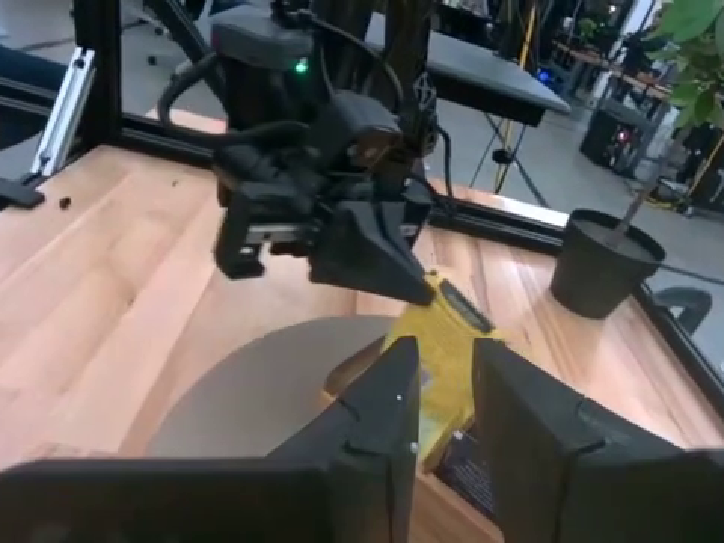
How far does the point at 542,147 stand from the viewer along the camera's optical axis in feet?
14.845

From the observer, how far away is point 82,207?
506 millimetres

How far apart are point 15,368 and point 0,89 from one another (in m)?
0.468

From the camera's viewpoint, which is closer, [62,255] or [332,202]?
[332,202]

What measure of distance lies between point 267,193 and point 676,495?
252 mm

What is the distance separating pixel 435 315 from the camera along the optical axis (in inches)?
11.84

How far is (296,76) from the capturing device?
12.76 inches

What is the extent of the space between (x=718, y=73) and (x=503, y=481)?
1.599ft

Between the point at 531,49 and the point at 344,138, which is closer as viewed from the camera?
the point at 344,138

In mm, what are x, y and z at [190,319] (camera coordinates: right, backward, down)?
(-139, -413, 39)

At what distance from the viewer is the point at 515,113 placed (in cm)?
99.6

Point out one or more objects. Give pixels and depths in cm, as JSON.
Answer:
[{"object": "little open", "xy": [444, 383], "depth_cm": 30.6}]

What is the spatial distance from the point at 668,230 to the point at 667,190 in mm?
718

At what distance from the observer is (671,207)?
12.844 feet

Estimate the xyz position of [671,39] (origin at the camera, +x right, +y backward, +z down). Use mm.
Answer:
(284, -424, -213)

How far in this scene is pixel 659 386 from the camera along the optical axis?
48.8 cm

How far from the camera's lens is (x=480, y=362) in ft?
0.321

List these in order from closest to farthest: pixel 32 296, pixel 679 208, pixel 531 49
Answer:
pixel 32 296, pixel 531 49, pixel 679 208
